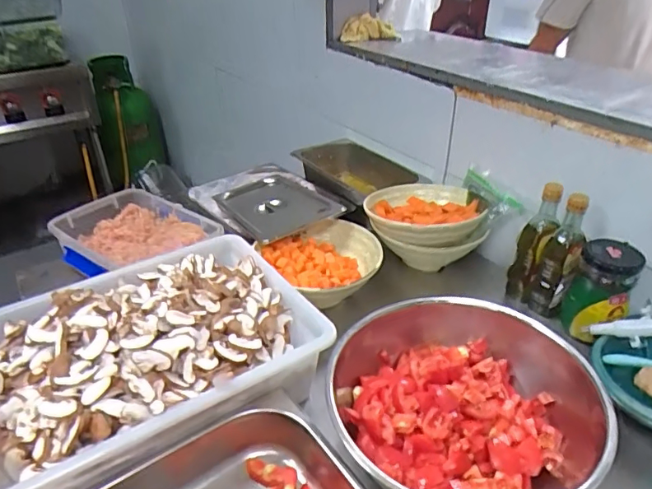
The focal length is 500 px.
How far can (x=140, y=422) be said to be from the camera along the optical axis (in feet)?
1.813

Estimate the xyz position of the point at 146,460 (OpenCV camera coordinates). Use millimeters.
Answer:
(-206, 249, 580)

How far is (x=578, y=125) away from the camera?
0.785m

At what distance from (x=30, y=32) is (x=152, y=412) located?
2.191m

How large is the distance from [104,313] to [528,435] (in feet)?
1.797

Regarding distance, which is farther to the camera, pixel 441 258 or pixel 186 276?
pixel 441 258

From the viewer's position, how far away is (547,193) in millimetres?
809

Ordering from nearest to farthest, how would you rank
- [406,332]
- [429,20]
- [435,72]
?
[406,332]
[435,72]
[429,20]

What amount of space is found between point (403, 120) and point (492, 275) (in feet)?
1.885

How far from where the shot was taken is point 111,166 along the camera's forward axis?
2.719m

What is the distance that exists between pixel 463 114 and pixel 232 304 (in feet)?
1.993

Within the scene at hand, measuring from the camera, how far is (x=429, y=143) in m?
1.380

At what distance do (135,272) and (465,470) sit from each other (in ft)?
1.828

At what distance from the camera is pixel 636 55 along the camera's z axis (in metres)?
1.346

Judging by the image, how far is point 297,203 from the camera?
3.490 ft

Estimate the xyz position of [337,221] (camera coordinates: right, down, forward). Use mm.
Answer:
(23, -45, 969)

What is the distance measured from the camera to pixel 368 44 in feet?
4.369

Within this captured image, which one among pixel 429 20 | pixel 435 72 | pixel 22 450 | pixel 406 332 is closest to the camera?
pixel 22 450

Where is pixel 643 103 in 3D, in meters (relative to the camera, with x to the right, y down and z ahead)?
(0.483, -0.215, 0.766)

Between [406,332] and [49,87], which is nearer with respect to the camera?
[406,332]

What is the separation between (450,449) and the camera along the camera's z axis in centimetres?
57.1

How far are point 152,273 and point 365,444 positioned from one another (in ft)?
1.405
